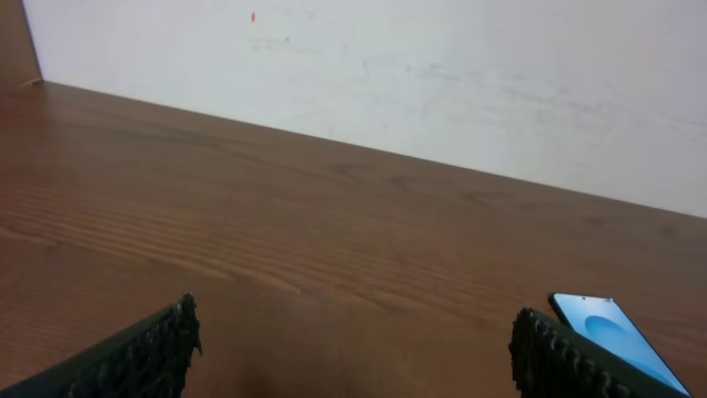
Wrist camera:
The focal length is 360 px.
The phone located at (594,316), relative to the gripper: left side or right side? For the phone located at (594,316), it's right.
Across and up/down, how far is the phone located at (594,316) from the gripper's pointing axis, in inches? Shift 9.4 in to the right and 7.5 in down.
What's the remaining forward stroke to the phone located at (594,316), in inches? 7.8 in.
